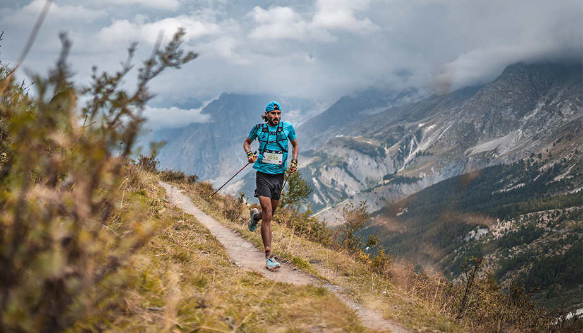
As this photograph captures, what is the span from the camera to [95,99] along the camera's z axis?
2225 mm

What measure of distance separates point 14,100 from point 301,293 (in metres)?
5.17

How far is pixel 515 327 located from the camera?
682cm

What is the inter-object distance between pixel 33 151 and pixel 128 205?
4.22 m

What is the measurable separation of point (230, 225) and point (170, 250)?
5.91 meters

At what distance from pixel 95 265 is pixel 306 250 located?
737 cm

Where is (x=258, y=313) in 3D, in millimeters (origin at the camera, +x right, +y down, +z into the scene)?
(-404, 1779, 3588)

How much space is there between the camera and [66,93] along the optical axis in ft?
4.91

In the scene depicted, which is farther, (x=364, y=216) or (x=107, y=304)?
(x=364, y=216)

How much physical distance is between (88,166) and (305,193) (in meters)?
22.1

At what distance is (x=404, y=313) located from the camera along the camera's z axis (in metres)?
4.94

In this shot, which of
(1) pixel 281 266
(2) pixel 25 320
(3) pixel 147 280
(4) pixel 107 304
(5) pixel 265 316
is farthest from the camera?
(1) pixel 281 266

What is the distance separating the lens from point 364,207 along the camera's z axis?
1786 centimetres

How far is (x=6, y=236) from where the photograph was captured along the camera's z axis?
4.63ft

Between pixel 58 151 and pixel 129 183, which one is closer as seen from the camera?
pixel 58 151

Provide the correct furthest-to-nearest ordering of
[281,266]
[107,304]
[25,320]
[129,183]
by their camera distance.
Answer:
[129,183], [281,266], [107,304], [25,320]

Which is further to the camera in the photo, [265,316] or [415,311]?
[415,311]

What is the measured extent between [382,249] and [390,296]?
303 inches

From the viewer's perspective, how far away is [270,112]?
282 inches

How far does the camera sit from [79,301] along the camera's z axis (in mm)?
1677

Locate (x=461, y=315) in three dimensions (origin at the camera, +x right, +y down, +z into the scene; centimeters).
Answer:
(309, 270, 540)

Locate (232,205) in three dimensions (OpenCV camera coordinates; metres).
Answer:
(-2.83, 1.85, 14.16)

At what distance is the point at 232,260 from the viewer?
6422mm
